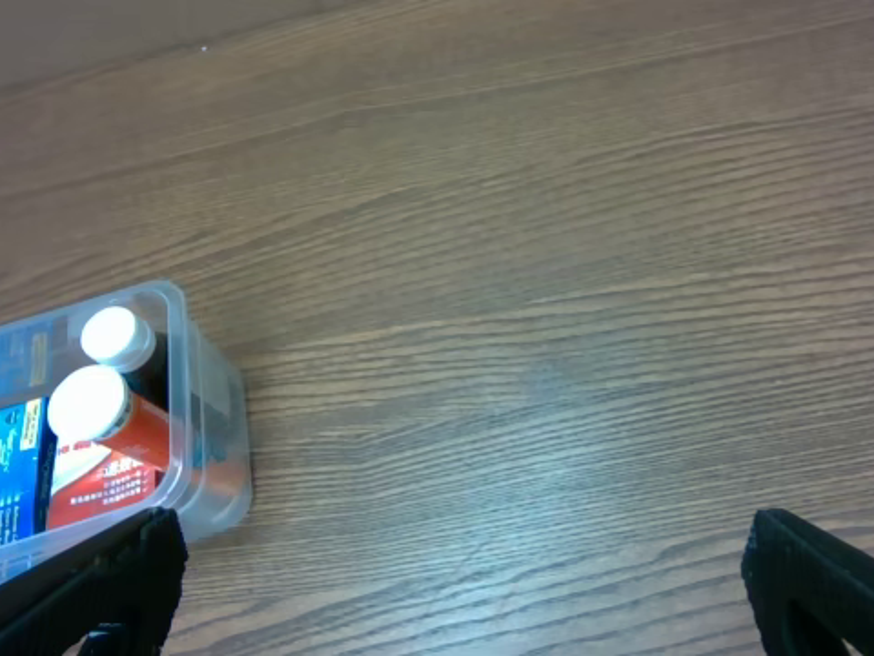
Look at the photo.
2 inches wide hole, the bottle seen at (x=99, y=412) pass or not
Yes
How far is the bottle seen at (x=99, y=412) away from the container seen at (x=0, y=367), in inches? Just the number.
6.7
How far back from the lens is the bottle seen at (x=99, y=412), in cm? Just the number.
25.8
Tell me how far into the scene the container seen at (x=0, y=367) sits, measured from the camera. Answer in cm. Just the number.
36.7
